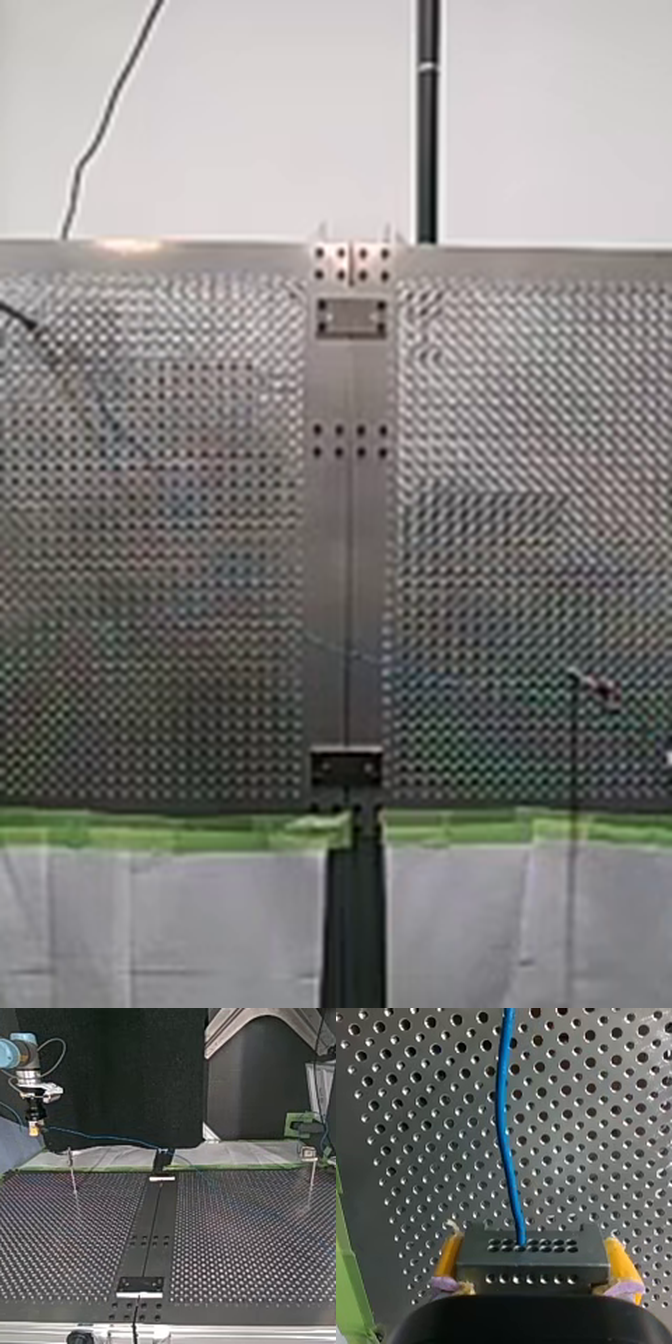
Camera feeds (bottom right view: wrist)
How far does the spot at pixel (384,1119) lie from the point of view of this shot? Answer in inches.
14.5 inches
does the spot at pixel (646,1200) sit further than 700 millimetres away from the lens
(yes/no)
no
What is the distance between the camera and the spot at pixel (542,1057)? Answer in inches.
13.2 inches
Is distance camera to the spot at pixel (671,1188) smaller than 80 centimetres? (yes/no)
yes
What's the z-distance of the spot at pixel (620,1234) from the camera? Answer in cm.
39.7 centimetres
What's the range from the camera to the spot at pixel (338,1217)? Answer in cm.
41.4 centimetres
